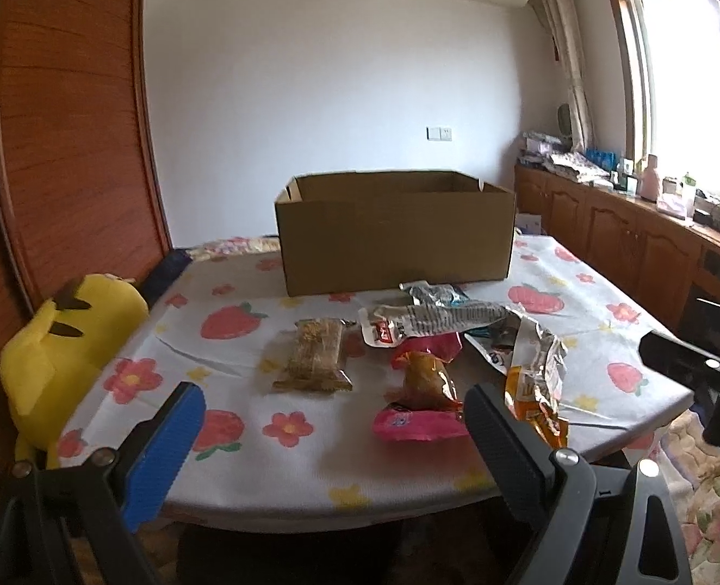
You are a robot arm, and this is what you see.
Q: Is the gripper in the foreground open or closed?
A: The gripper is open.
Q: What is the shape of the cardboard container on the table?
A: The cardboard container is rectangular.
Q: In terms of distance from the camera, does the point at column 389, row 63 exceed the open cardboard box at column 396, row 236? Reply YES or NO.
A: YES
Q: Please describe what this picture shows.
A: The picture shows a robotic gripper in front of a table covered with a strawberry and flower patterned cloth, on which there are several snack packets and a cardboard box, with a yellow plush toy to the left and wooden cabinets beneath a window to the right.
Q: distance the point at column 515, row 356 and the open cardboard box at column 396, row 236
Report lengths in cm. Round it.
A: 20
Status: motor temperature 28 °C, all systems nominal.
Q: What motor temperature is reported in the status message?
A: 28 °C
